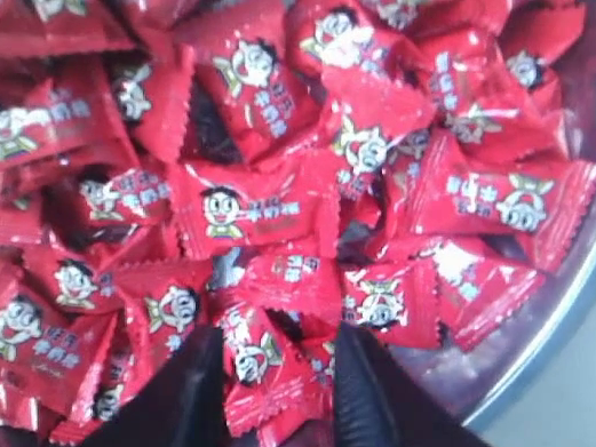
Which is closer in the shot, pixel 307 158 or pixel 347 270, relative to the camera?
pixel 307 158

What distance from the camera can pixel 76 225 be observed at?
158 mm

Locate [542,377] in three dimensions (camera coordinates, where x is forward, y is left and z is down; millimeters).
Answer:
(201, -85, 54)

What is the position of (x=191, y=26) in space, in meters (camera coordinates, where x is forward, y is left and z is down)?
(0.135, 0.026, -0.047)

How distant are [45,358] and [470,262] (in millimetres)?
117

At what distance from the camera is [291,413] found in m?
0.16

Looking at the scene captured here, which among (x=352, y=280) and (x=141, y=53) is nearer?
(x=141, y=53)

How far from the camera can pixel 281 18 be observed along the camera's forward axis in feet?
0.47

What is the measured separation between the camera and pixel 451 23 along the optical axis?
143 mm

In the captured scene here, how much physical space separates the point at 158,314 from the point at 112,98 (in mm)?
57

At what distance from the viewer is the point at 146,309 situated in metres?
0.15

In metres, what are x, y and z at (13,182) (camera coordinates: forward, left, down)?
(0.135, 0.069, -0.010)

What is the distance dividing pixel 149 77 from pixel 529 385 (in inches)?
5.01

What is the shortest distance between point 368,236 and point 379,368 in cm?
7.3

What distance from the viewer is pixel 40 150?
0.13 meters

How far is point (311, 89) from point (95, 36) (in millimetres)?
59

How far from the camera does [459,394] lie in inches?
6.23

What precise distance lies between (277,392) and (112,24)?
105 millimetres

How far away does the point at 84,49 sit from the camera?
0.12 meters

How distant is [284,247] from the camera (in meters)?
0.15
